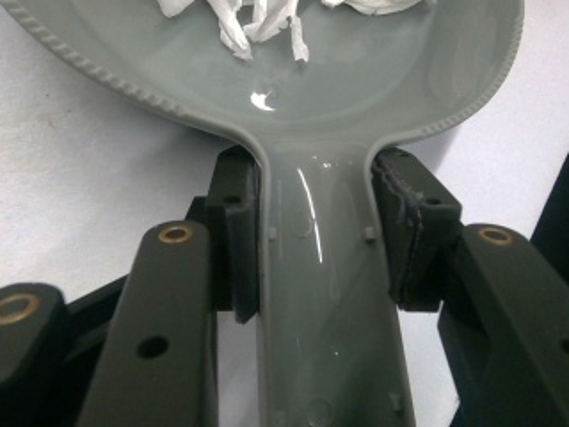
How far into the scene is pixel (397, 173), counting from the camera in millimeters? Leave out the unit.

93

does pixel (388, 292) sit closer to the lens than pixel (43, 102) does
Return a boolean.

True

What margin of depth does pixel (365, 338) have over pixel (13, 381) in millimeters? Leave out the unit.

34

How far is pixel (150, 150) from where the picture was taken in millimeters? Leave out the unit.

118

